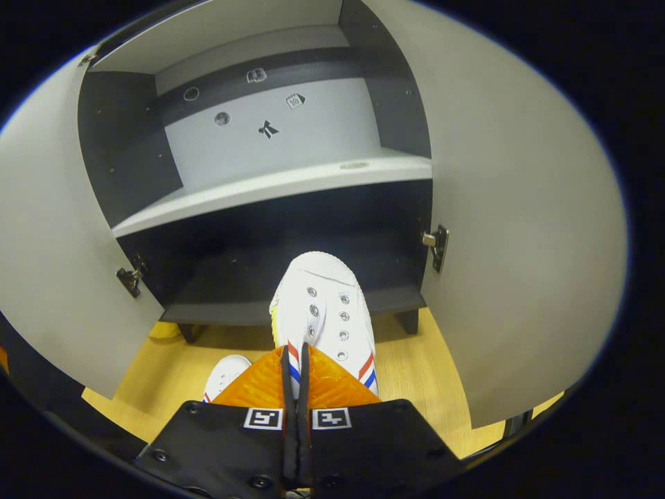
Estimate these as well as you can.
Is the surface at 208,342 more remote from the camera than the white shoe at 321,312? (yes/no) Yes.
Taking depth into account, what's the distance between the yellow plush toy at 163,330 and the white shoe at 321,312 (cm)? 39.5 centimetres.
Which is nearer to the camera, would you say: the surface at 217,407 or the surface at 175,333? The surface at 217,407.
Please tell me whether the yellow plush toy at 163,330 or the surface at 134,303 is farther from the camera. The yellow plush toy at 163,330.
